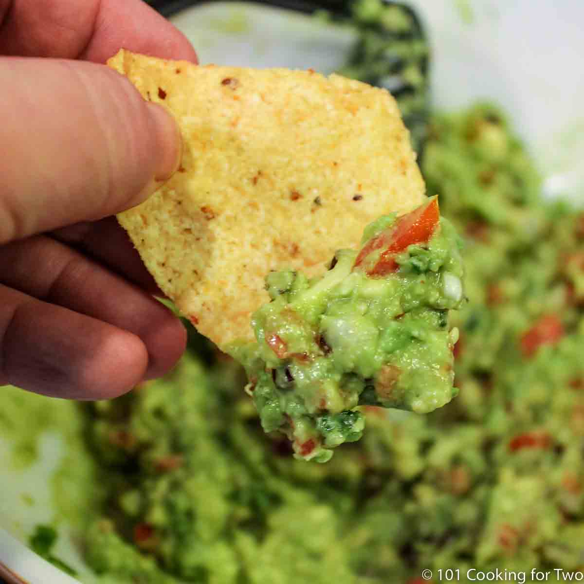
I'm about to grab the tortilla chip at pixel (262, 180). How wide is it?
0.043 m

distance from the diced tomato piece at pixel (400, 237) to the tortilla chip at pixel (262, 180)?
0.025 m

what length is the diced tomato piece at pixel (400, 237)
0.013 m

